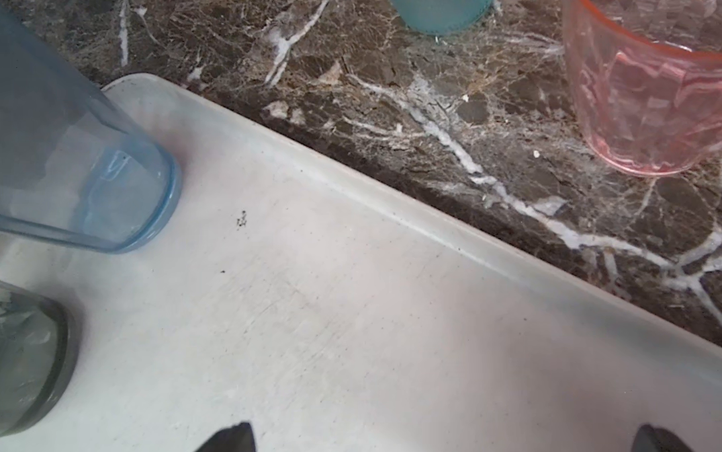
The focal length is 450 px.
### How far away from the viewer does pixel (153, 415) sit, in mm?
226

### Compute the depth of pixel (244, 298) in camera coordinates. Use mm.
227

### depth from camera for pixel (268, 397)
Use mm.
208

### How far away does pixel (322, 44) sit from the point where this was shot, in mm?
266

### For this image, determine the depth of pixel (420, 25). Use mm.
236

